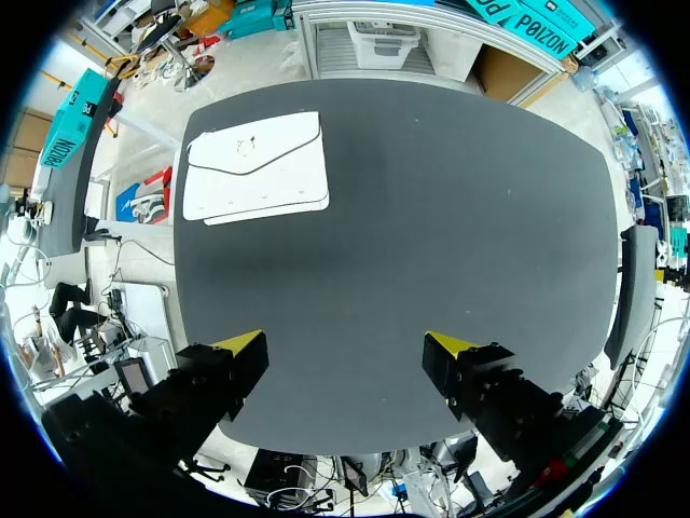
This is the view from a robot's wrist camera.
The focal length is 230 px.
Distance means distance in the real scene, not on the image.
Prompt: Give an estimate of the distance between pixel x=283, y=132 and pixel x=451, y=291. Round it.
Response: 0.33 m

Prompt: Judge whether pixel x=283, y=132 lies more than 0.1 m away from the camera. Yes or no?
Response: Yes

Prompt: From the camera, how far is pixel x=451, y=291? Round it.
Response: 0.32 m

